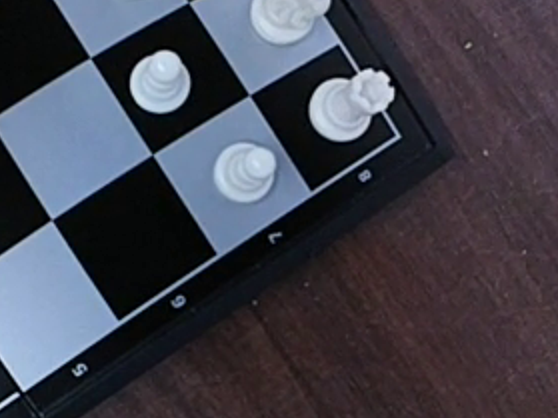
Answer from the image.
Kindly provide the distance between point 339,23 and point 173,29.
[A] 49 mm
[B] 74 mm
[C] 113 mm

[A]

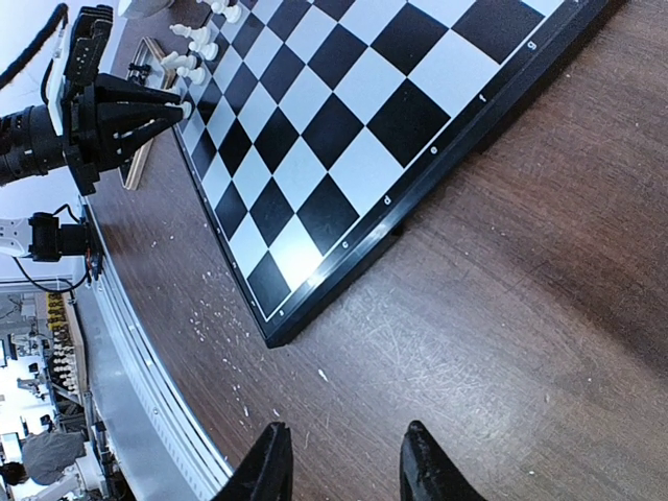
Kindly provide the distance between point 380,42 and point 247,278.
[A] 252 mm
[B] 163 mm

[B]

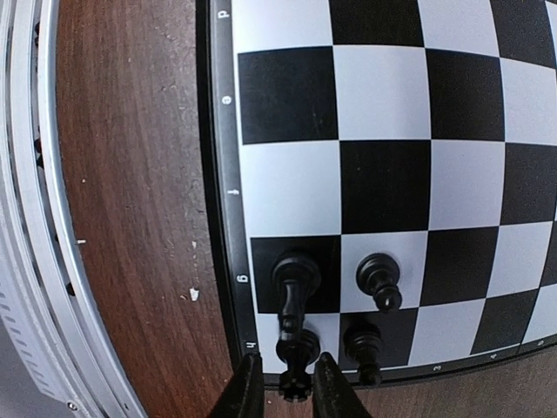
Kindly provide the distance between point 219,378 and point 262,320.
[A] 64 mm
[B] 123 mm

[A]

